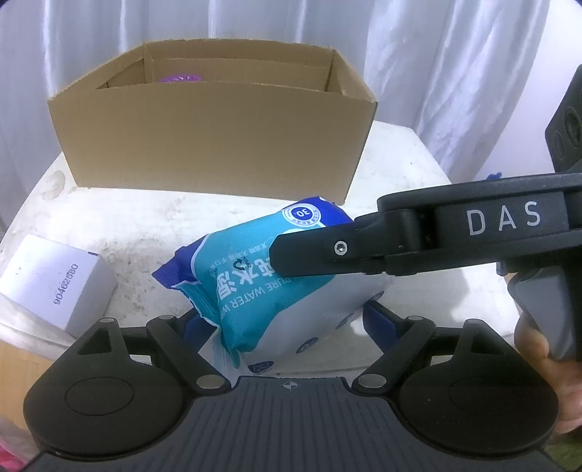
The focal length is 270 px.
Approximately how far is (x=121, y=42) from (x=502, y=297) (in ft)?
2.193

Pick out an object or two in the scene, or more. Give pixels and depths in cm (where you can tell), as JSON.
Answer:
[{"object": "white table", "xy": [109, 214], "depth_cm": 20.5}, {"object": "open cardboard box", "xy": [215, 123], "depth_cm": 18.3}, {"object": "small white carton", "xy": [54, 279]}]

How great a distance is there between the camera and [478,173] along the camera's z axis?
0.685 metres

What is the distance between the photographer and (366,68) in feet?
1.299

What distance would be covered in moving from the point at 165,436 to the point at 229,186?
208mm

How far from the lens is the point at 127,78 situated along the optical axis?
0.861 feet

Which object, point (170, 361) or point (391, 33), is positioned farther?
point (391, 33)

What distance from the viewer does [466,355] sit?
62 millimetres

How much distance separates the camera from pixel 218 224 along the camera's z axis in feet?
0.690

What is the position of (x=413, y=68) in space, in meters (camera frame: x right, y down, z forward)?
(0.248, -0.341, 0.405)

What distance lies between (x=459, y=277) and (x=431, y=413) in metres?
0.184

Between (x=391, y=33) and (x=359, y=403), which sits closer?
(x=359, y=403)

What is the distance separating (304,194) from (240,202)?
5.5 cm

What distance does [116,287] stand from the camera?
162mm

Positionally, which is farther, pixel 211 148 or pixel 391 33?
pixel 391 33

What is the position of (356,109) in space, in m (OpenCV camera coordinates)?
(0.049, -0.094, 0.169)

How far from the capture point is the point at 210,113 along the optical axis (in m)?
0.176

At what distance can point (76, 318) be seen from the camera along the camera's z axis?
0.393ft
